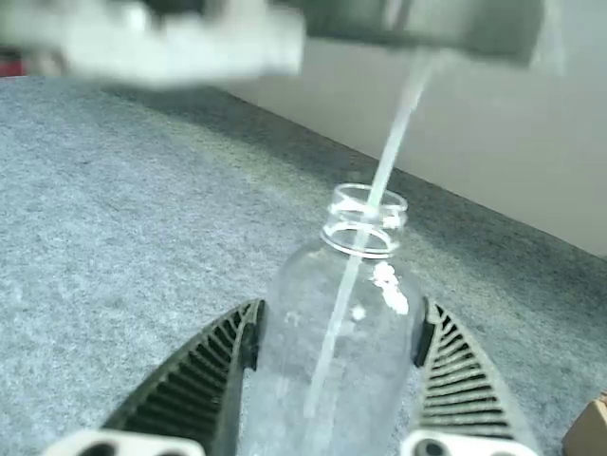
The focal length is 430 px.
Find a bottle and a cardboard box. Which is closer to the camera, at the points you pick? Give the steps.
Bottle: at (346, 418), depth ≈ 11.9 cm
Cardboard box: at (584, 439), depth ≈ 21.6 cm
Compare the depths: 11.9 < 21.6
Closer: bottle
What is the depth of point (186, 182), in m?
0.406
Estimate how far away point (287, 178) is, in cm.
44.6
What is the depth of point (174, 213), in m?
0.363
